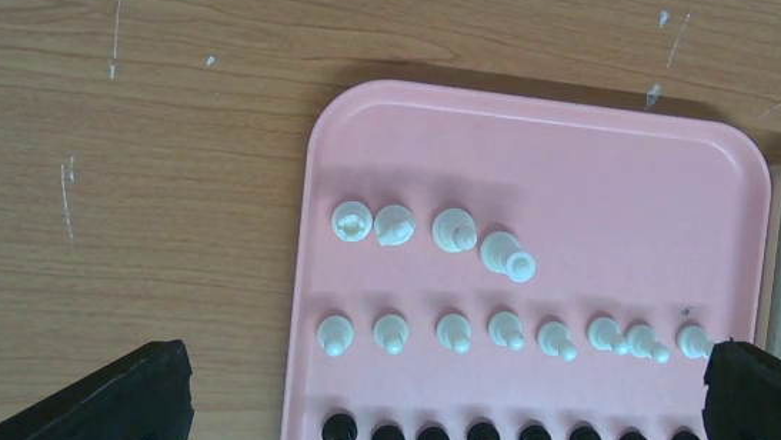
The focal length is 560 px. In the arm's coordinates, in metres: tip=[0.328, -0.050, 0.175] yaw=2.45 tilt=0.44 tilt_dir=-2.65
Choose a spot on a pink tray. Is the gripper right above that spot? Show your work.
Pink tray: pixel (638, 209)
Where the gripper would land: (387, 245)
Offset right in the image ≈ 0.121 m
Offset up in the image ≈ 0.013 m
Image right, in the arm's axes = (cos(yaw), sin(yaw)) = (cos(2.45), sin(2.45)) = (-0.770, 0.638)
Image up, in the arm's axes = (-sin(yaw), cos(yaw)) = (-0.638, -0.770)
Move = offset right * image right + offset up * image up = 0.121 * (-0.770, 0.638) + 0.013 * (-0.638, -0.770) = (-0.101, 0.067) m
Goal = tip + move = (0.328, -0.050) + (-0.101, 0.067) = (0.227, 0.017) m
Distance to move = sqrt((-0.101)^2 + 0.067^2) = 0.121 m
Lined up (within 0.02 m)? 0.121 >= 0.02, so no
